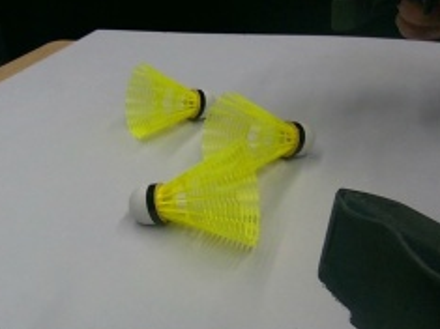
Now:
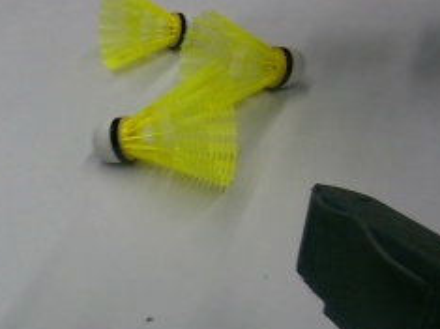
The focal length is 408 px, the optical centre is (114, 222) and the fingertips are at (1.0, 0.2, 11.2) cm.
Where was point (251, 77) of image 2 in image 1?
[268, 148]
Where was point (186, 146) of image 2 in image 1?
[216, 210]
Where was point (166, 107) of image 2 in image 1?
[198, 175]
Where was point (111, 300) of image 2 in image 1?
out of view
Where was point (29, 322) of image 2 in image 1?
out of view
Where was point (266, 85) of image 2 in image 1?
[282, 154]
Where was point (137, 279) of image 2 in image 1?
out of view
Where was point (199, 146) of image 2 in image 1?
[228, 211]
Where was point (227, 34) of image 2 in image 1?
[245, 111]
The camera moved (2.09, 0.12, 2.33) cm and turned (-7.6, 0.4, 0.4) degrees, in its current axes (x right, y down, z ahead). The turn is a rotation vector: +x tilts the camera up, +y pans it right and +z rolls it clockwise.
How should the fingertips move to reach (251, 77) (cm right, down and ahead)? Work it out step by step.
Same point in image 1: (268, 148)
Lens distortion: small
With the camera's turn undone = (268, 148) rotated by (7.6, -0.4, -0.4) degrees = (269, 90)
Parallax in x = 269 - 251 = 18 px
Pixels from centre = 269 - 114 = 155 px
Depth = (focal length * move right - pixels from centre * move ahead) / parallax = (408 * 2.09 - 155 * 2.33) / 18 = (852.72 - 361.15) / 18 = 491.57 / 18 = 27.3 cm
Right of the camera = (x - centre x) * depth / focal length = (251 - 114) * 27.3 / 408 = 9.2 cm
Down from the camera = (y - centre y) * depth / focal length = (77 - 222) * 27.3 / 408 = -9.7 cm
From the fingertips = (right, down, depth) - fingertips = (9.2, -9.7, 27.3) - (1.0, 0.2, 11.2) = (8.2, -9.9, 16.1) cm
Between the fingers? no
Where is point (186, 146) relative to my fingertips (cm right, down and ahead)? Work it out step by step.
Same point in image 1: (216, 210)
Lens distortion: small
With the camera's turn undone = (216, 210) rotated by (7.6, -0.4, -0.4) degrees = (214, 155)
Parallax in x = 214 - 186 = 28 px
Pixels from centre = 214 - 114 = 100 px
Depth = (focal length * move right - pixels from centre * move ahead) / parallax = (408 * 2.09 - 100 * 2.33) / 28 = (852.72 - 233) / 28 = 619.72 / 28 = 22.1 cm
Right of the camera = (x - centre x) * depth / focal length = (186 - 114) * 22.1 / 408 = 3.9 cm
Down from the camera = (y - centre y) * depth / focal length = (146 - 222) * 22.1 / 408 = -4.1 cm
From the fingertips = (right, down, depth) - fingertips = (3.9, -4.1, 22.1) - (1.0, 0.2, 11.2) = (2.9, -4.3, 10.9) cm
Between the fingers? no
